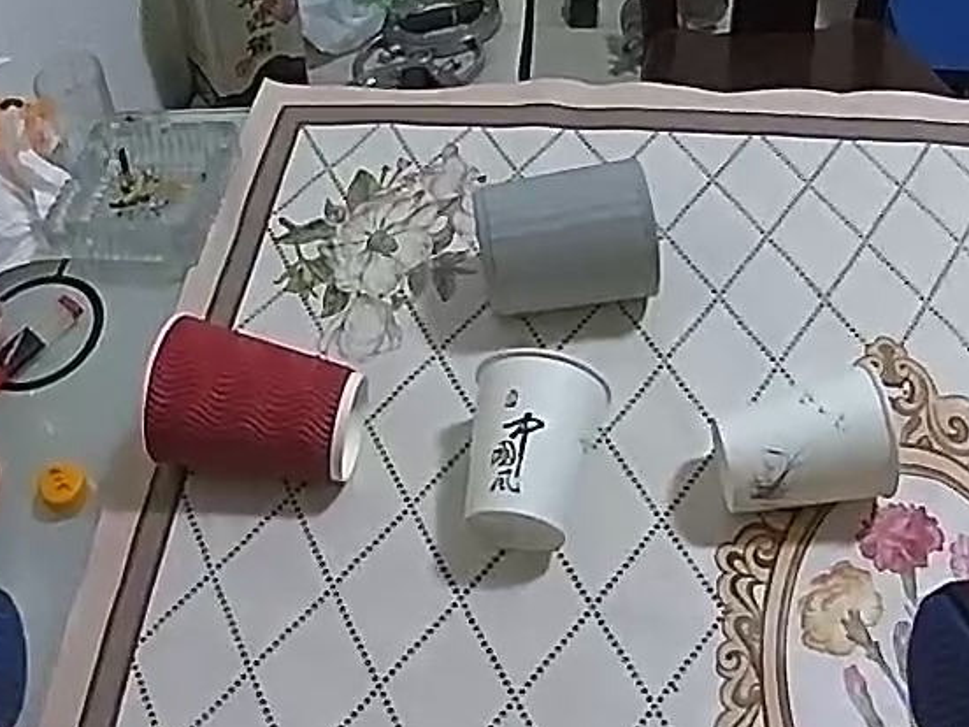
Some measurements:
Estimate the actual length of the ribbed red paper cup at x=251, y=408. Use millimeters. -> 115 mm
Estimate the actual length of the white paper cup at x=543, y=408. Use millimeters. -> 100 mm
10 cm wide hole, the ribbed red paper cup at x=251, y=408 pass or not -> Yes
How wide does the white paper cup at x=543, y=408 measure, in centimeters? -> 5.8 cm
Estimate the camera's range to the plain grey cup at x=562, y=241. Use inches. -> 23.9 in
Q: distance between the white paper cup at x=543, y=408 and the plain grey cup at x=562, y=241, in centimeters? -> 11.2 cm
